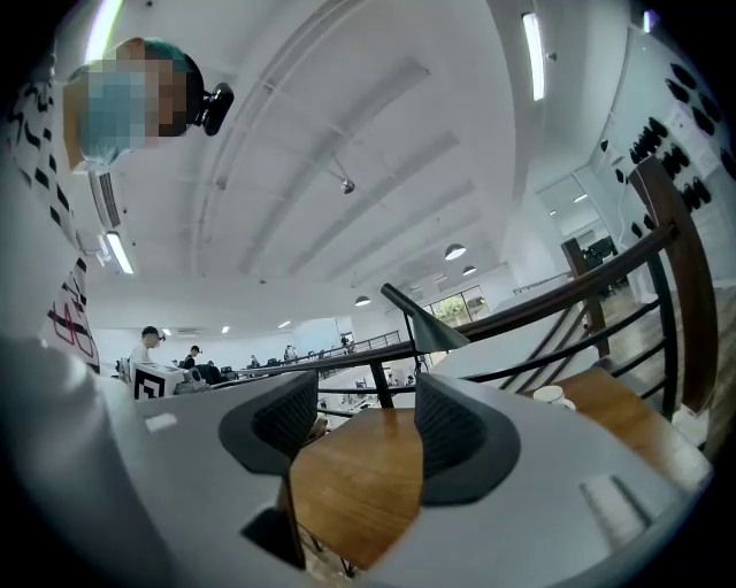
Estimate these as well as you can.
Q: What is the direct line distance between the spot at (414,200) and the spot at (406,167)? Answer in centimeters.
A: About 105.9 centimeters
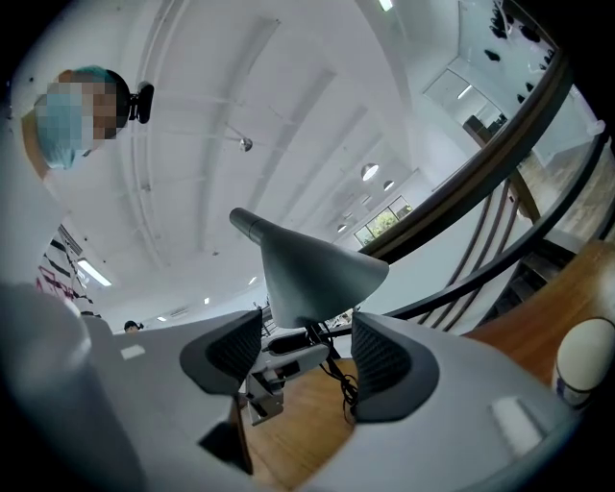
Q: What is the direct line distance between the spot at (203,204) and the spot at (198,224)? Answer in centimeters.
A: About 76.9 centimeters
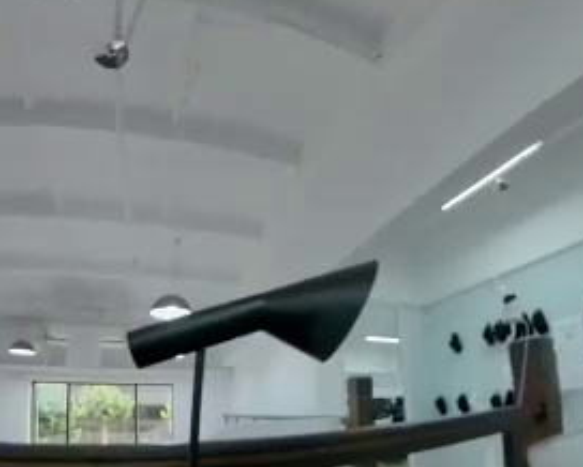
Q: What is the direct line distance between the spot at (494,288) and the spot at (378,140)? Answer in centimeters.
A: About 251.3 centimeters
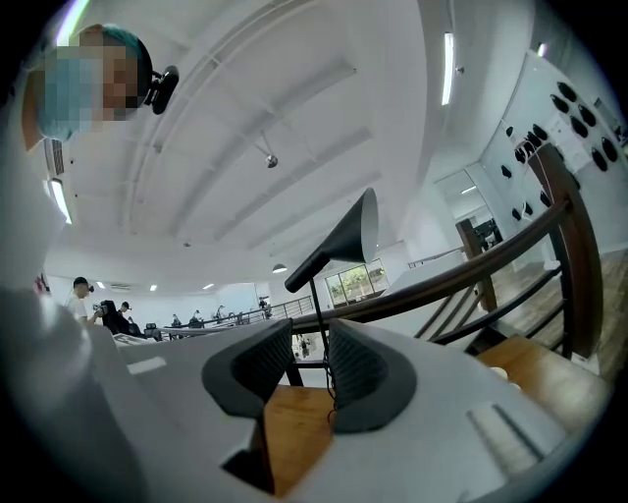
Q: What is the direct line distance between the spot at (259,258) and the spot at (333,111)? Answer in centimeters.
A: About 591.6 centimeters
